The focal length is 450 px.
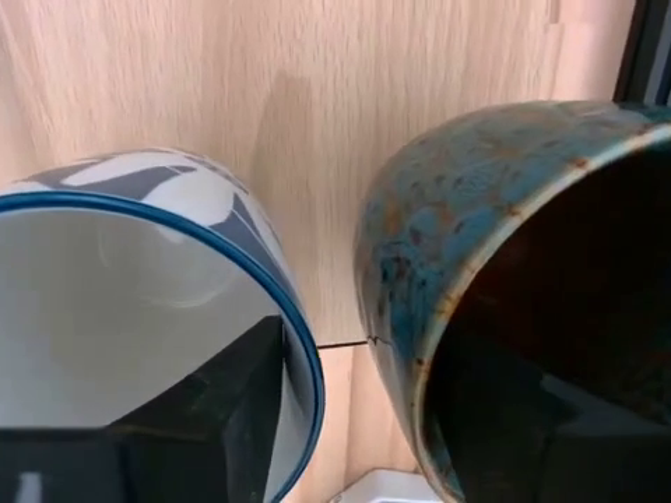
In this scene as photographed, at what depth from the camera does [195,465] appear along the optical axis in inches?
1.88

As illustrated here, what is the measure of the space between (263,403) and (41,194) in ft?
0.166

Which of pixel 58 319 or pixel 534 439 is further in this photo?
pixel 58 319

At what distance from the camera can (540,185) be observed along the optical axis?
0.252ft

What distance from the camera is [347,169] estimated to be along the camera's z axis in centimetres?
18.7

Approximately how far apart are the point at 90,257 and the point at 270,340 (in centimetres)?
8.8

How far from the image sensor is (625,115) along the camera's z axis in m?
0.087

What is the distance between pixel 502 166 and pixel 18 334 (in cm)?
12.4

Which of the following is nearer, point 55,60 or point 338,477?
point 55,60

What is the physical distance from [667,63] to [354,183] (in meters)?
0.178

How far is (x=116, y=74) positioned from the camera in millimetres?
160

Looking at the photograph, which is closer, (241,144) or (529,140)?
(529,140)

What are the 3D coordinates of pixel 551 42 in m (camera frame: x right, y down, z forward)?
(0.099, -0.096, 0.210)

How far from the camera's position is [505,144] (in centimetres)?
9.5

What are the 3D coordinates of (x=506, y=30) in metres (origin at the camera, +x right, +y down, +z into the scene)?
(0.067, -0.087, 0.180)

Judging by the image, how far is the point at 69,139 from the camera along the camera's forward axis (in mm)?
165

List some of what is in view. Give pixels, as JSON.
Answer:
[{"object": "dark speckled mug", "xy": [571, 266]}]

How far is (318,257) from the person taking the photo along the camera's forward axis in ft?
0.656
